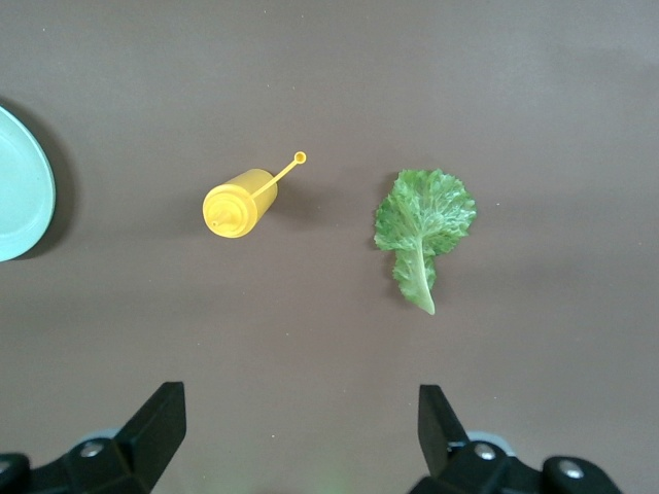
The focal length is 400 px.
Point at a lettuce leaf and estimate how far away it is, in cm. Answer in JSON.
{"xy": [426, 213], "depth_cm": 46.7}
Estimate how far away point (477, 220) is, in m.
0.487
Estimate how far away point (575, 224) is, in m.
0.489
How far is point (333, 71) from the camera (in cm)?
43.7
